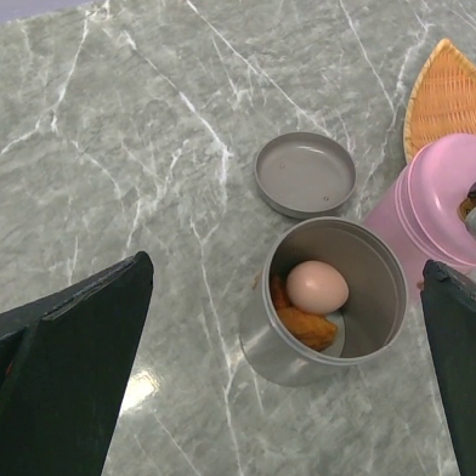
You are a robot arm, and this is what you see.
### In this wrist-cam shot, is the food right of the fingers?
yes

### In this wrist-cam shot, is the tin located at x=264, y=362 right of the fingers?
no

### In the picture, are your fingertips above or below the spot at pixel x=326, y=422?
above

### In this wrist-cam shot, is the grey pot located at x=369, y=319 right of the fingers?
yes

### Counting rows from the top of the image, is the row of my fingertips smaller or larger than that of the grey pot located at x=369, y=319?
smaller

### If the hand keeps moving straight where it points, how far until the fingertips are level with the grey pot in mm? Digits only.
106

